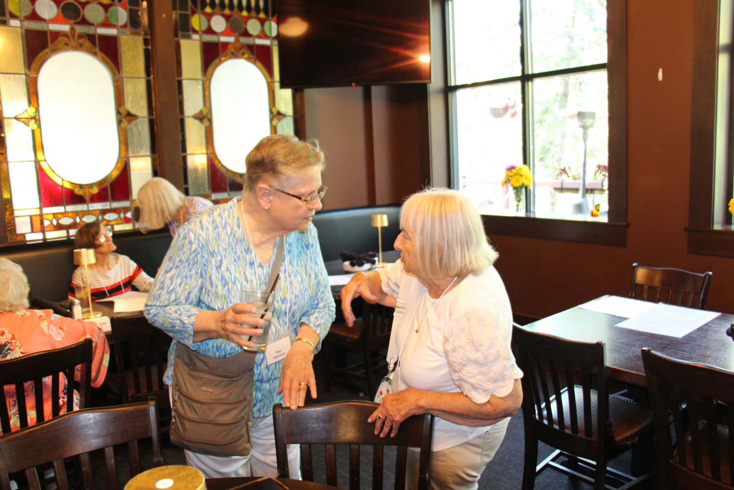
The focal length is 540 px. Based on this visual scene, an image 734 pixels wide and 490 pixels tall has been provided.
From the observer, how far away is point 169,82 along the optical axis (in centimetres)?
491

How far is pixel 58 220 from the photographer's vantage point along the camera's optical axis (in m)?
4.58

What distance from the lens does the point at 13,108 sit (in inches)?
169

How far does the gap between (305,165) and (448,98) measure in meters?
4.76

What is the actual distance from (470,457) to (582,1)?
434 cm

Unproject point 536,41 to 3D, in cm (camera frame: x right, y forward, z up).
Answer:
(159, 507, 191)

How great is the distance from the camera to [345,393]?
3.87 m

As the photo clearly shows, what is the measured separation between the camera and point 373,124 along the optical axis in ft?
20.3

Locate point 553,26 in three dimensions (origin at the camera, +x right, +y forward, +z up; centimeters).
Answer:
(169, 489, 197)

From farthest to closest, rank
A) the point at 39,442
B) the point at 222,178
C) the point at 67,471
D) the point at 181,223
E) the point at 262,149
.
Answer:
the point at 222,178 > the point at 181,223 > the point at 67,471 > the point at 262,149 > the point at 39,442

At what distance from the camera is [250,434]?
1.63 m

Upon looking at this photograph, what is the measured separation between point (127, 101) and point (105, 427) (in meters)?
4.05

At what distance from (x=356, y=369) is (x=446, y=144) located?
3.03m

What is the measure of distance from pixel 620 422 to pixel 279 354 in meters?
1.58

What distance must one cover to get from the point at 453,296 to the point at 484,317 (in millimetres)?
130

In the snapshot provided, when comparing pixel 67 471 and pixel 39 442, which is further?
pixel 67 471

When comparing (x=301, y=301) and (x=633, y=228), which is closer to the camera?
(x=301, y=301)

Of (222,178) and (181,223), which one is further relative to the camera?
(222,178)

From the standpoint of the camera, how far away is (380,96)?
20.4 ft

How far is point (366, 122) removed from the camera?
6223 millimetres

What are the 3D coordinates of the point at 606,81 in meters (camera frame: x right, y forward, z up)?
(1.97, 4.44, 1.34)

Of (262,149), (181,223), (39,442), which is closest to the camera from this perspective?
(39,442)

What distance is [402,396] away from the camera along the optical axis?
148 cm
